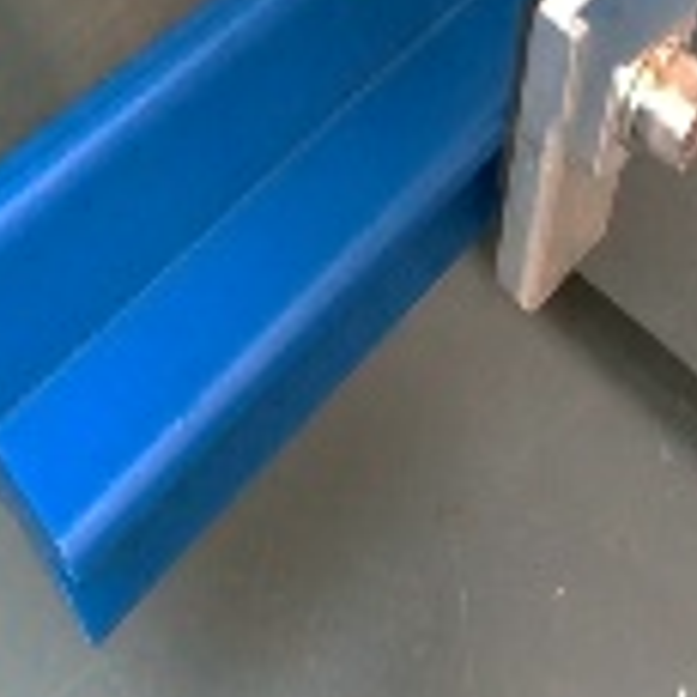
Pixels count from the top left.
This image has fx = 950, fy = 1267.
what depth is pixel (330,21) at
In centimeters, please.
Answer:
14.1 centimeters
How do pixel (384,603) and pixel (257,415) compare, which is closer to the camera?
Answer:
pixel (257,415)
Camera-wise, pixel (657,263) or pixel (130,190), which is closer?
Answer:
pixel (130,190)
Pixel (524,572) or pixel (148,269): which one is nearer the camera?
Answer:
pixel (148,269)
